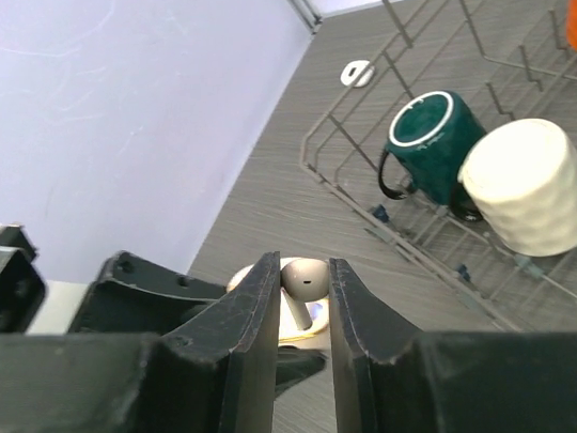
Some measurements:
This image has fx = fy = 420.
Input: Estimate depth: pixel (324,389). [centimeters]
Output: roughly 46.0 cm
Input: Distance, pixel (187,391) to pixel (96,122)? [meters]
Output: roughly 0.687 m
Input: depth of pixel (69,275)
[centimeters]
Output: roughly 66.2 cm
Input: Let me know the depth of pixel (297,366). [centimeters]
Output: roughly 20.7 cm
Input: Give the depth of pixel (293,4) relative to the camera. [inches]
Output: roughly 34.2 in
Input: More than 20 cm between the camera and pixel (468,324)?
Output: yes
